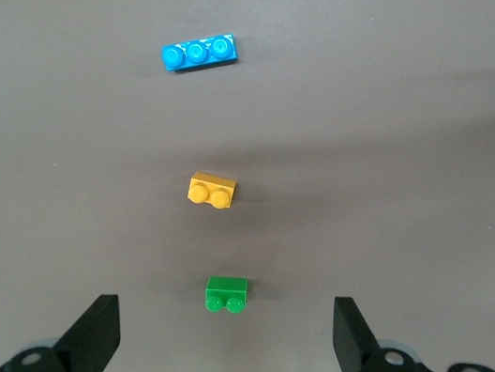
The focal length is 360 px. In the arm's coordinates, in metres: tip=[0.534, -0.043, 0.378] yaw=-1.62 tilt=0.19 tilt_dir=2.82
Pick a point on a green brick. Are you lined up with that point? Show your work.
Green brick: at (226, 291)
Where the gripper would land: (257, 138)
Offset right in the picture ≈ -0.050 m
Offset up in the picture ≈ -0.232 m
Picture right, in the arm's axes = (cos(yaw), sin(yaw)) = (cos(-1.62), sin(-1.62)) = (-0.049, -0.999)
Picture up, in the arm's axes = (-sin(yaw), cos(yaw)) = (0.999, -0.049)
Move = offset right * picture right + offset up * picture up = -0.050 * (-0.049, -0.999) + (-0.232) * (0.999, -0.049) = (-0.229, 0.061) m
Goal = tip + move = (0.534, -0.043) + (-0.229, 0.061) = (0.305, 0.018) m
Distance to move = sqrt((-0.229)^2 + 0.061^2) = 0.237 m
Lined up (within 0.02 m)? 0.237 >= 0.02, so no
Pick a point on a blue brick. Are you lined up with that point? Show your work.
Blue brick: at (217, 49)
Where the gripper would land: (257, 138)
Offset right in the picture ≈ -0.046 m
Offset up in the picture ≈ 0.123 m
Picture right, in the arm's axes = (cos(yaw), sin(yaw)) = (cos(-1.62), sin(-1.62)) = (-0.049, -0.999)
Picture up, in the arm's axes = (-sin(yaw), cos(yaw)) = (0.999, -0.049)
Move = offset right * picture right + offset up * picture up = -0.046 * (-0.049, -0.999) + 0.123 * (0.999, -0.049) = (0.125, 0.040) m
Goal = tip + move = (0.534, -0.043) + (0.125, 0.040) = (0.659, -0.003) m
Distance to move = sqrt(0.125^2 + 0.040^2) = 0.131 m
Lined up (within 0.02 m)? 0.131 >= 0.02, so no
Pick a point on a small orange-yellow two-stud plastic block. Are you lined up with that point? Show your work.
Small orange-yellow two-stud plastic block: at (212, 190)
Where the gripper would land: (257, 138)
Offset right in the picture ≈ -0.063 m
Offset up in the picture ≈ -0.065 m
Picture right, in the arm's axes = (cos(yaw), sin(yaw)) = (cos(-1.62), sin(-1.62)) = (-0.049, -0.999)
Picture up, in the arm's axes = (-sin(yaw), cos(yaw)) = (0.999, -0.049)
Move = offset right * picture right + offset up * picture up = -0.063 * (-0.049, -0.999) + (-0.065) * (0.999, -0.049) = (-0.062, 0.066) m
Goal = tip + move = (0.534, -0.043) + (-0.062, 0.066) = (0.472, 0.023) m
Distance to move = sqrt((-0.062)^2 + 0.066^2) = 0.091 m
Lined up (within 0.02 m)? 0.091 >= 0.02, so no
